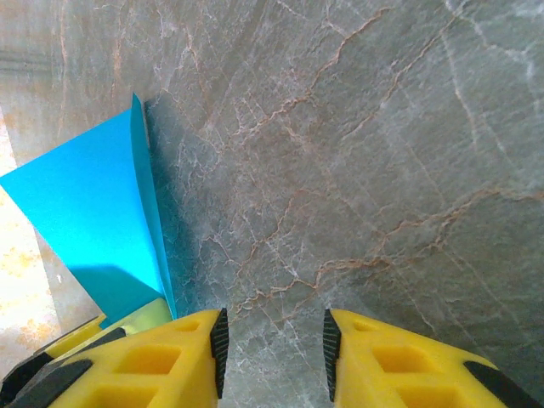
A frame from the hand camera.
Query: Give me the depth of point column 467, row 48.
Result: 70 mm
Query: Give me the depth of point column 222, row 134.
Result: 137 mm
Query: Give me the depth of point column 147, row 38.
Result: 167 mm
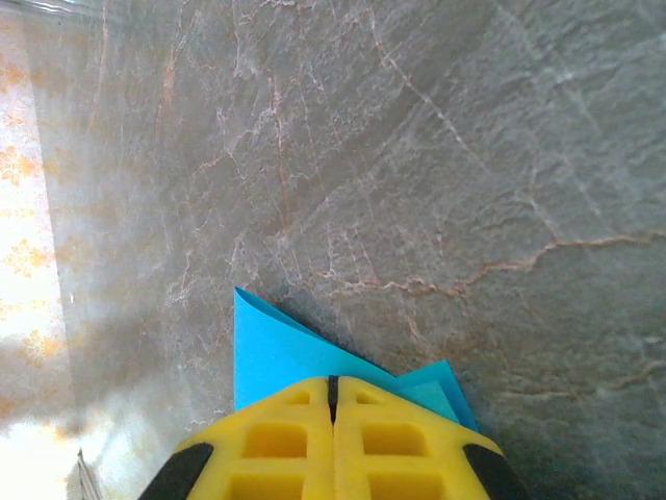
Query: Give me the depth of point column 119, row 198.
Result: 252 mm
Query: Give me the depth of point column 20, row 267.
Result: 611 mm
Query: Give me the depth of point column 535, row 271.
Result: 61 mm
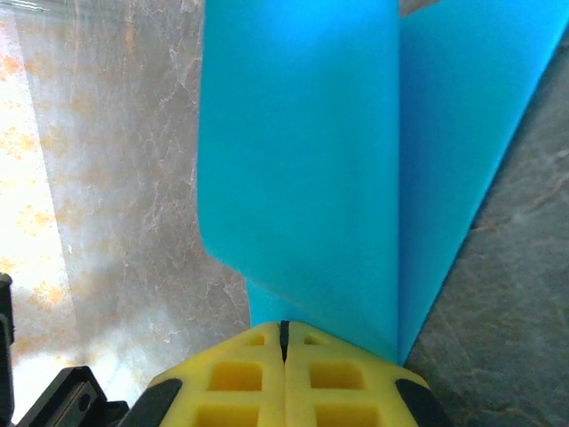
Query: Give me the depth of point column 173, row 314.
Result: 178 mm
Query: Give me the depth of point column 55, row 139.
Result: 431 mm
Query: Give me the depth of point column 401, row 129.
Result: 61 mm
